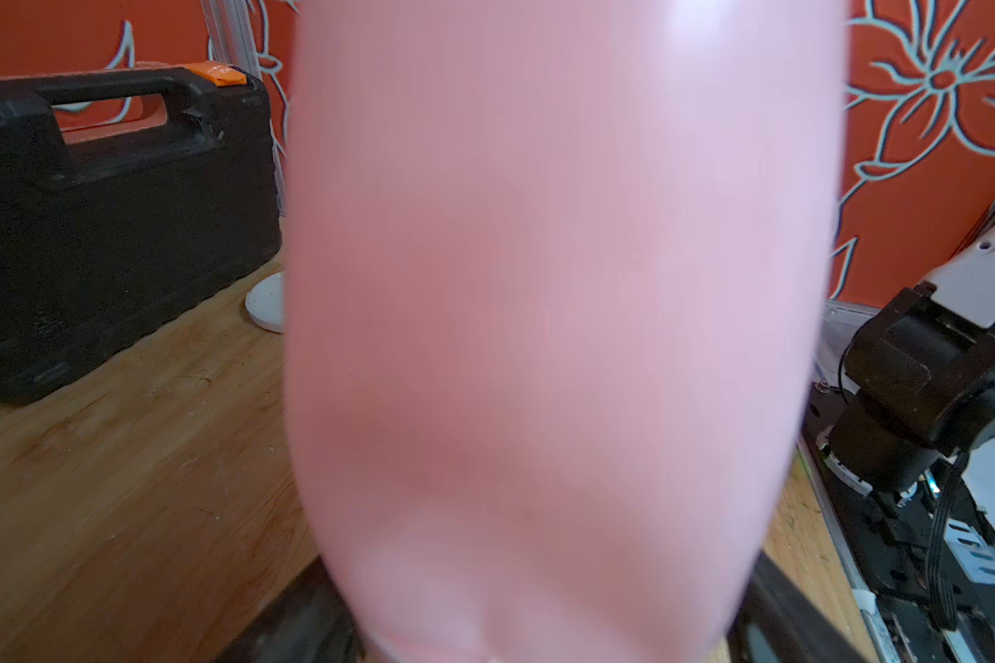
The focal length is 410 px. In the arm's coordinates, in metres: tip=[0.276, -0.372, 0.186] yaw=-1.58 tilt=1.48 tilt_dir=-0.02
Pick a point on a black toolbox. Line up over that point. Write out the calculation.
Black toolbox: pixel (111, 228)
Going straight down, the gripper lands: below the image
Gap right in the image ≈ -0.331 m
Gap up in the image ≈ 0.241 m
Image right, in the arm's axes = (cos(yaw), sin(yaw)) = (cos(-1.58), sin(-1.58)) = (-0.009, -1.000)
Image up, in the arm's axes = (-sin(yaw), cos(yaw)) = (1.000, -0.009)
Move = gap right × image right + gap up × image up = -0.331 × (-0.009, -1.000) + 0.241 × (1.000, -0.009) = (0.244, 0.329) m
Goal = tip + move = (0.276, -0.372) + (0.244, 0.329) = (0.520, -0.043) m
Distance to move = √(0.244² + 0.329²) = 0.410 m
Lined up to begin with (within 0.02 m)? 0.410 ≥ 0.02, so no
